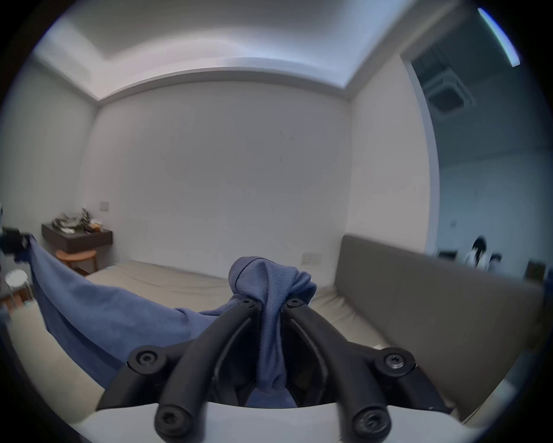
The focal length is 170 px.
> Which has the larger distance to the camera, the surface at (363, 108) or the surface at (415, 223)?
surface at (363, 108)
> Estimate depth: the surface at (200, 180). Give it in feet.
4.2
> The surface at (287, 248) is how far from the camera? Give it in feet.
4.5
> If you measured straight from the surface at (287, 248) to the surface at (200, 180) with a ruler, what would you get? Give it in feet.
3.0
